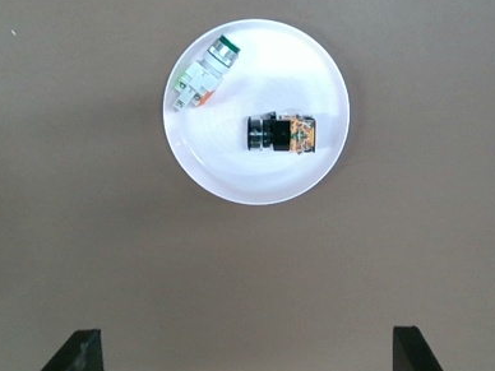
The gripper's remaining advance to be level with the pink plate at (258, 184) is 0.354 m.
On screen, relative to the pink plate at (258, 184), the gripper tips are lower.
